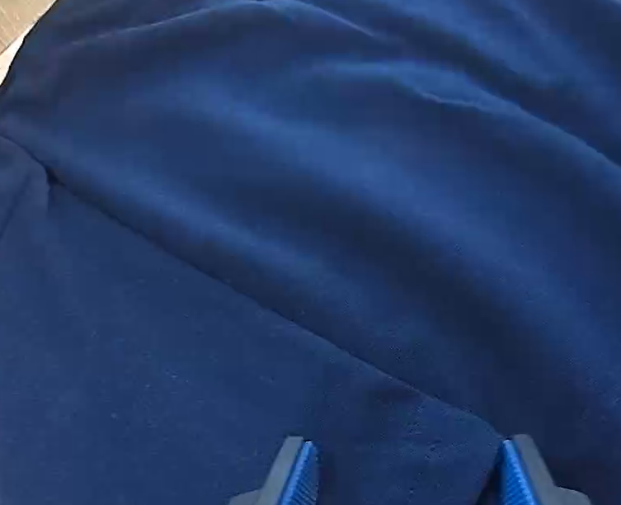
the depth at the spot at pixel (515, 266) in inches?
5.4 inches
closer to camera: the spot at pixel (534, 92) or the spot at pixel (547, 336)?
The spot at pixel (547, 336)
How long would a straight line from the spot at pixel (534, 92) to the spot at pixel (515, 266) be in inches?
2.7 inches
